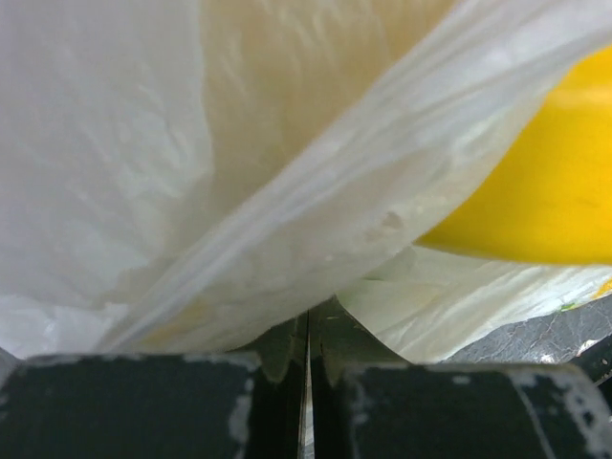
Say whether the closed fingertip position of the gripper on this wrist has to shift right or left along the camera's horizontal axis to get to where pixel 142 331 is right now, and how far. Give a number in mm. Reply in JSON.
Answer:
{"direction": "left", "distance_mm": 64}

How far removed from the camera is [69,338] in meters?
0.15

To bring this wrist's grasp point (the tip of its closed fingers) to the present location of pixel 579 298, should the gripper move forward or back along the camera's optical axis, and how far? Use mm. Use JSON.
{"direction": "forward", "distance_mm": 28}

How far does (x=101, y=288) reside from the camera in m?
0.16

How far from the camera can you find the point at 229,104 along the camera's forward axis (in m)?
0.16

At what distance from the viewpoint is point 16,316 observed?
14.3cm

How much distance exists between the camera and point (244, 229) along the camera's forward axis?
156 mm

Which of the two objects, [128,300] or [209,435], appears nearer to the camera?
[209,435]

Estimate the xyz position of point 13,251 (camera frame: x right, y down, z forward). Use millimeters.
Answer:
(-104, 8, 148)

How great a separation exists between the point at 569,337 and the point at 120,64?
214 millimetres

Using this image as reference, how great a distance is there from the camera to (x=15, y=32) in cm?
14.0

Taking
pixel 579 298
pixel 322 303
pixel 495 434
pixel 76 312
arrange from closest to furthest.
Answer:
pixel 495 434, pixel 322 303, pixel 76 312, pixel 579 298

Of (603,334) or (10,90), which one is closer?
(10,90)

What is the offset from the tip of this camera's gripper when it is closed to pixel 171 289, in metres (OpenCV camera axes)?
(-0.053, 0.004, 0.010)

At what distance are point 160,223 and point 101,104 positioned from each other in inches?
1.86

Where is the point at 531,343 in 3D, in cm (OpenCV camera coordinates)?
(9.7, 4.9, 17.5)

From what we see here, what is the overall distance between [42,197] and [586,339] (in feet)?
0.76

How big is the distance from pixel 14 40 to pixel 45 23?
12mm

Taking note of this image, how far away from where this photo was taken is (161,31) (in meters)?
0.15

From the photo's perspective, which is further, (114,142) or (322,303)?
(114,142)

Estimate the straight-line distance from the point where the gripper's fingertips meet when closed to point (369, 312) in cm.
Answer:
3.1

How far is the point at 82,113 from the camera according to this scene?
0.15m

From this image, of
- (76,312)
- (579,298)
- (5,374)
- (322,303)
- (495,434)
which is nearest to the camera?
(495,434)

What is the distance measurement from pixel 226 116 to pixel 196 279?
0.06 metres

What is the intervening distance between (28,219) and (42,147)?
0.086 feet

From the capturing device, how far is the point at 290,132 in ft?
0.55

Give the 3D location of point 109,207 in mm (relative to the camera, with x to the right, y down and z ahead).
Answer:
(-73, -8, 156)
